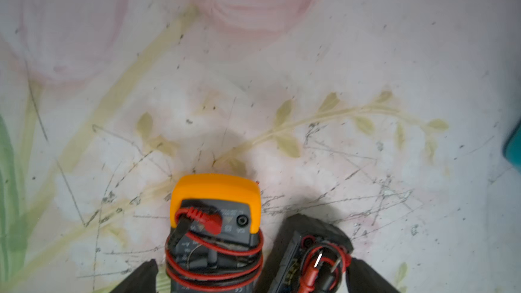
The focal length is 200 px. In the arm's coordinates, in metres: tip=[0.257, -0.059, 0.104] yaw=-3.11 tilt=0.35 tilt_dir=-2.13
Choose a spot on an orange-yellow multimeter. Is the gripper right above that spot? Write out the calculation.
Orange-yellow multimeter: pixel (214, 259)
Going straight down, the gripper lands at: (240, 223)
Offset right in the image ≈ -0.019 m
Offset up in the image ≈ -0.023 m
Image right, in the arm's axes = (cos(yaw), sin(yaw)) = (cos(-3.11), sin(-3.11)) = (-1.000, -0.032)
Image up, in the arm's axes = (-sin(yaw), cos(yaw)) = (0.032, -1.000)
Move = offset right * image right + offset up * image up = -0.019 * (-1.000, -0.032) + (-0.023) * (0.032, -1.000) = (0.018, 0.024) m
Goal = tip + move = (0.257, -0.059) + (0.018, 0.024) = (0.275, -0.035) m
Distance to move = sqrt(0.018^2 + 0.024^2) = 0.030 m
Lined up (within 0.02 m)? 0.030 >= 0.02, so no
